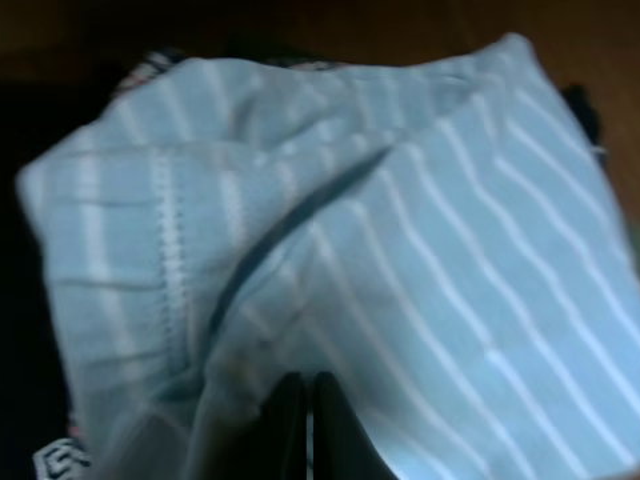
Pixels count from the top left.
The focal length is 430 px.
The spot at (x=127, y=72) has a depth from the camera of 25.5 centimetres.
The distance from the camera to the spot at (x=192, y=51) is 26.5 centimetres.
From the lens, the spot at (x=560, y=64) is about 30.4 centimetres away.
The camera is separated from the spot at (x=306, y=24) by 28.0 centimetres.
As far as I can tell, the spot at (x=186, y=48) is 26.5 centimetres from the camera.
Out of the spot at (x=342, y=440) and the spot at (x=82, y=38), the one further from the camera is the spot at (x=82, y=38).
The direct distance between the spot at (x=342, y=440) and the spot at (x=186, y=48) works out to 26.4 centimetres.
